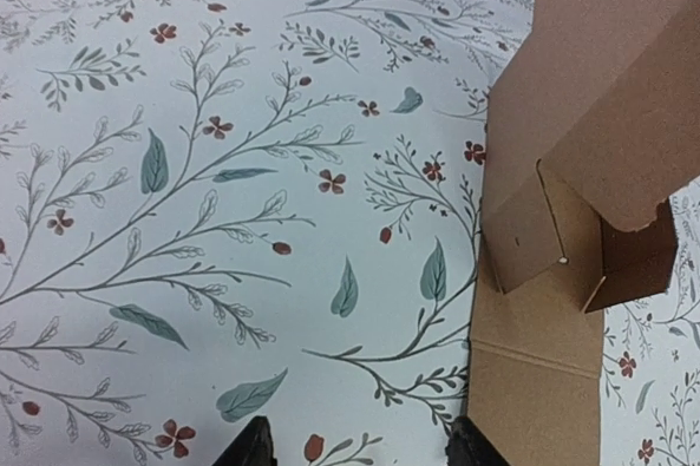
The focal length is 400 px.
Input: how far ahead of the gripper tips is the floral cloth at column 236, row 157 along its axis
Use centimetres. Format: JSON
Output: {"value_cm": 11.6}
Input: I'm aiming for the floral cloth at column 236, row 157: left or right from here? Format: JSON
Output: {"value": "left"}
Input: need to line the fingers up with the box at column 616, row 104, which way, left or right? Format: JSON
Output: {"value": "right"}
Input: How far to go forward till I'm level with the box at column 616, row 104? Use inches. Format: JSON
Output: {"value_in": 2.3}
